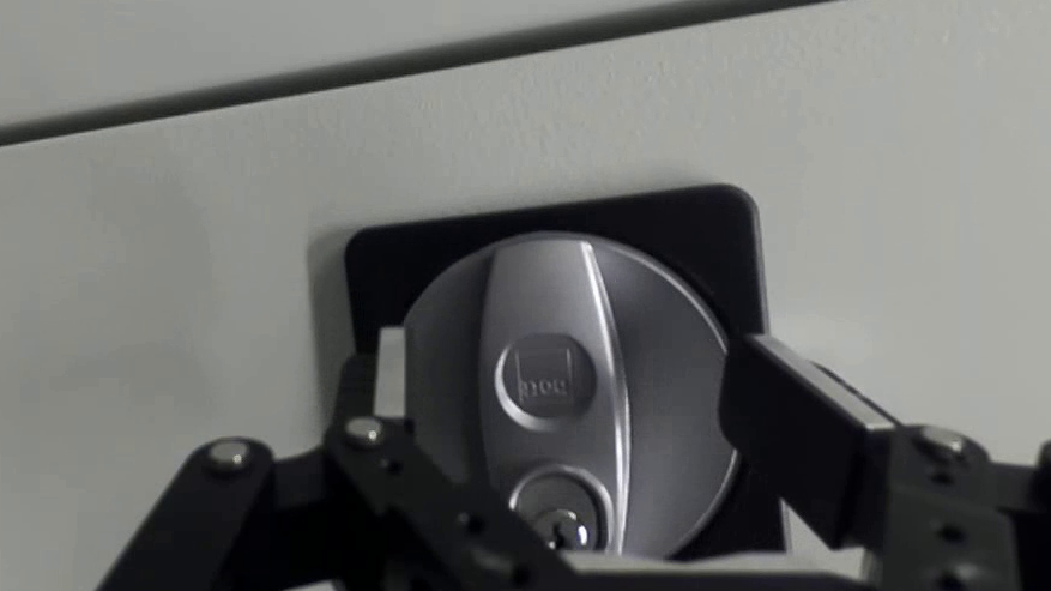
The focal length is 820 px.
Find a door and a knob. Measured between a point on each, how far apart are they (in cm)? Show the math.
Door: pixel (17, 381), depth ~ 21.7 cm
Knob: pixel (573, 393), depth ~ 16.5 cm
Gap in the image plane ~ 13.7 cm
Depth gap = 21.7 - 16.5 = 5.2 cm
Straight-line distance = sqrt(gap in the image plane**2 + depth gap**2) = sqrt(13.7**2 + 5.2**2) = 14.7 cm
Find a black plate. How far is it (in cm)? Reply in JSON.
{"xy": [651, 212], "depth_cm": 16.7}
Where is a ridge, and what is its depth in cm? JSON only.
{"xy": [543, 452], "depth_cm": 16.5}
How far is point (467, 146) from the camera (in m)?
0.182
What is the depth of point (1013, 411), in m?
0.156
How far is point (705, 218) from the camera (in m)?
0.164
